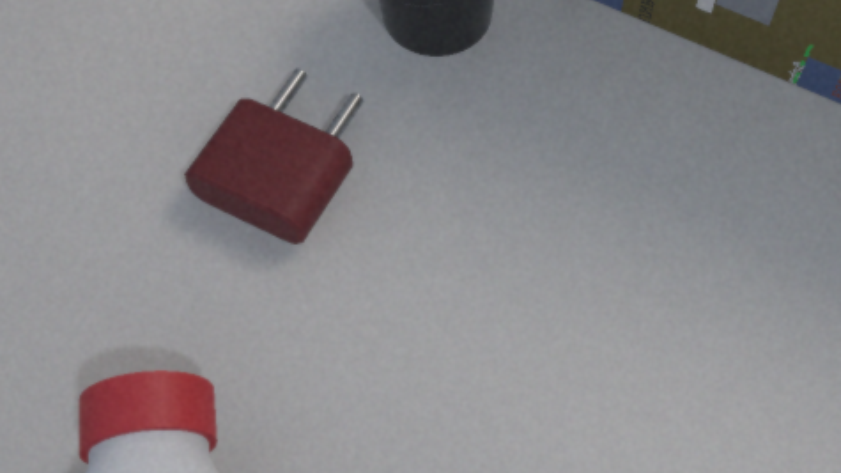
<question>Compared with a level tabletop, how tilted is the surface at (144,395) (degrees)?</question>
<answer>11°</answer>
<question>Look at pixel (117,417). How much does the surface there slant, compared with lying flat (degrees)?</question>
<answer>12°</answer>
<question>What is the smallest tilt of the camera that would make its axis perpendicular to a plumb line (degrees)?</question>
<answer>63°</answer>
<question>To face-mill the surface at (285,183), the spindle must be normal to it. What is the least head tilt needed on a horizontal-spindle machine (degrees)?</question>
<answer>90°</answer>
